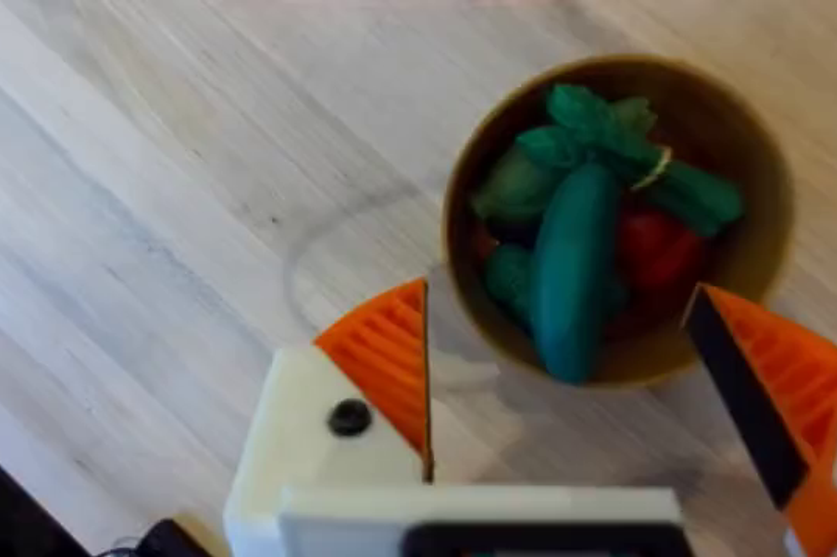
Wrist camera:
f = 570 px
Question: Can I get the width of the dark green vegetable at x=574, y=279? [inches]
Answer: It's about 1.3 in across.

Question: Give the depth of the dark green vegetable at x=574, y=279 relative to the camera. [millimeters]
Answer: The dark green vegetable at x=574, y=279 sits about 215 mm away.

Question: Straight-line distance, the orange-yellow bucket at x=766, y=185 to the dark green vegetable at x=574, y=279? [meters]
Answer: It's about 0.095 m.

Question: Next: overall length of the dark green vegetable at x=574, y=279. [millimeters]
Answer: Around 87 mm long.

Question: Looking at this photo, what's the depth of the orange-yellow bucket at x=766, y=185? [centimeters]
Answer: Its depth is about 23.5 cm.

